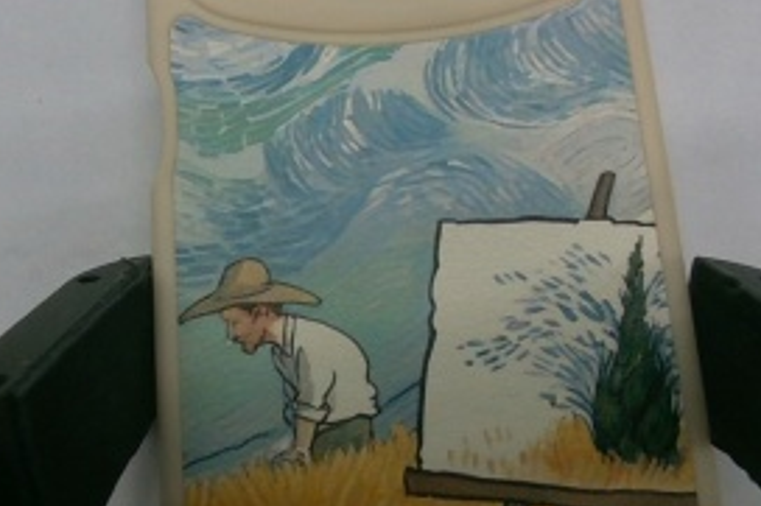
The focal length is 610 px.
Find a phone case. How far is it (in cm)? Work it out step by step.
Location: (432, 420)
Edges: (154, 248), (675, 235)
Apparent size = √((675 - 154)² + (248 - 235)²) = 521 px
Real size ≈ 7.1 cm
Depth = focal length · real size / apparent size = 610 · 7.1 / 521 = 8.3 cm
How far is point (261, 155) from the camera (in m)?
0.083
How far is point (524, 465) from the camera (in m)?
0.076
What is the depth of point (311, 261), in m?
0.080
